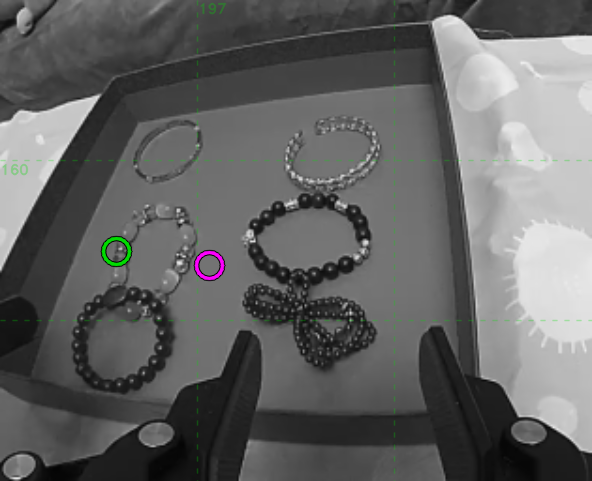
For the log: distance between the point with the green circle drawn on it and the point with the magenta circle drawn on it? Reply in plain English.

I get 6.4cm.

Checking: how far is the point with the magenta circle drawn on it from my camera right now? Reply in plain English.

About 26.0cm.

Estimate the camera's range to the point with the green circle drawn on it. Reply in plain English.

The depth is 27.5cm.

